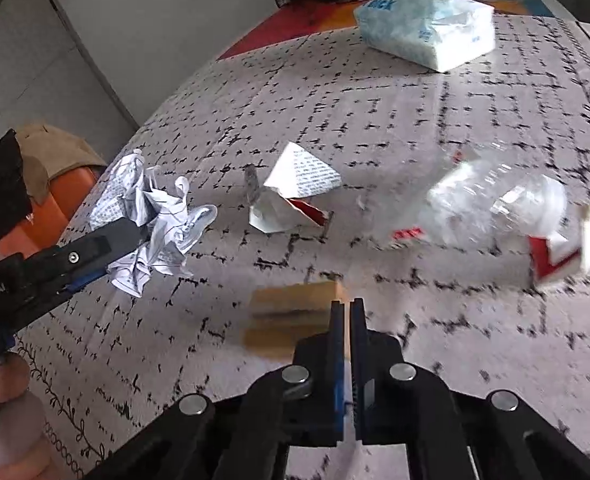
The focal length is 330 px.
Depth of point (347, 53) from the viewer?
approximately 14.2 inches
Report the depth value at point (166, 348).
approximately 7.9 inches
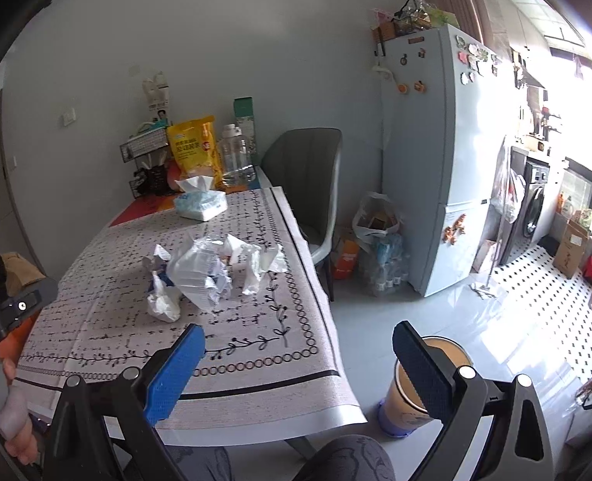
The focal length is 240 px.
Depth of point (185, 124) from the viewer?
approximately 30.6 inches
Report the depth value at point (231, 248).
approximately 15.5 inches
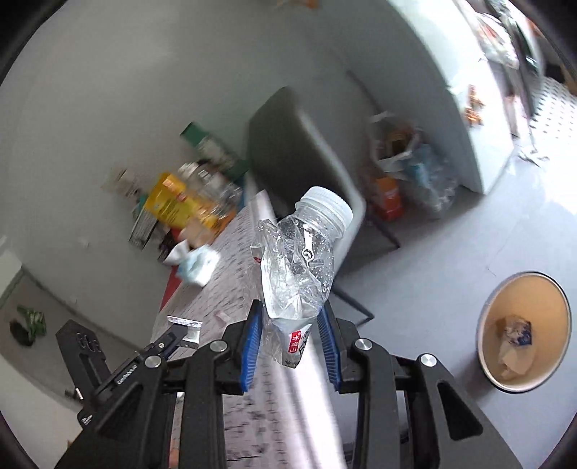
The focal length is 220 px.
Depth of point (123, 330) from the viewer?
approximately 54.6 inches
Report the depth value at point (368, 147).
approximately 41.7 inches
